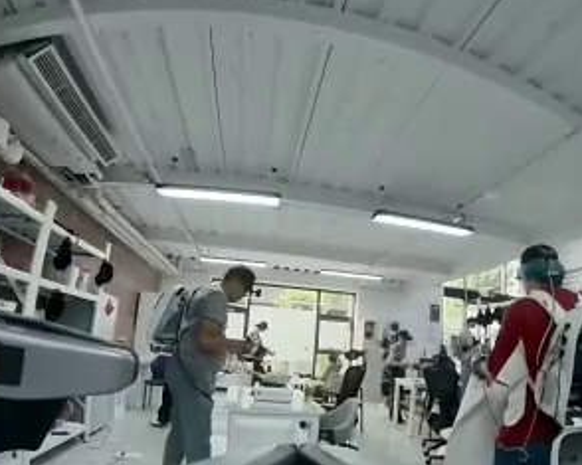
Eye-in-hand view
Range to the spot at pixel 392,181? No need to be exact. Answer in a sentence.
The camera is 10 feet from the spot at pixel 392,181.
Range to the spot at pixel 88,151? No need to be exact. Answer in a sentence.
The camera is 8 feet from the spot at pixel 88,151.
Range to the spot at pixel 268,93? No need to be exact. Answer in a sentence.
The camera is 7 feet from the spot at pixel 268,93.
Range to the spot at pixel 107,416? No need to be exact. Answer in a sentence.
The camera is 9 feet from the spot at pixel 107,416.
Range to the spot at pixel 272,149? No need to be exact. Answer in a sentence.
The camera is 9 feet from the spot at pixel 272,149.
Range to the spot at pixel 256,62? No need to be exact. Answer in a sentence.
The camera is 6 feet from the spot at pixel 256,62.
